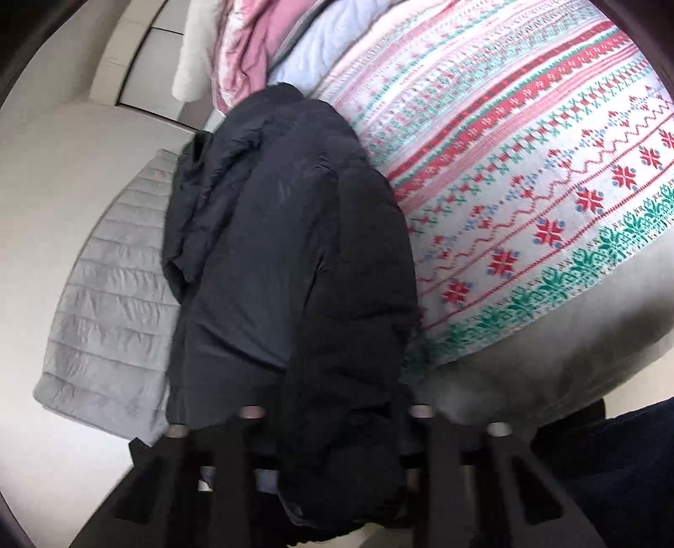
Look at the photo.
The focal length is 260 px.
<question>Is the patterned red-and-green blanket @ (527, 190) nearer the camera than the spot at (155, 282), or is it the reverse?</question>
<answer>I'd say the patterned red-and-green blanket @ (527, 190).</answer>
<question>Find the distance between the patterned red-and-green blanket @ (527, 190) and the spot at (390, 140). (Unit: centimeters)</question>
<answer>My estimate is 15.1 cm.</answer>
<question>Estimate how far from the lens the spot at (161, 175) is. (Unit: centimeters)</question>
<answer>Depth: 122.6 cm.</answer>
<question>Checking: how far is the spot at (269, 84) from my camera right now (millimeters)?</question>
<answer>The depth is 453 mm.</answer>
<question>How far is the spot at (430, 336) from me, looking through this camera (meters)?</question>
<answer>Depth: 0.138 m.</answer>
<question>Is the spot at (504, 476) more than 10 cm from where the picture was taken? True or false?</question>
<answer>False.</answer>
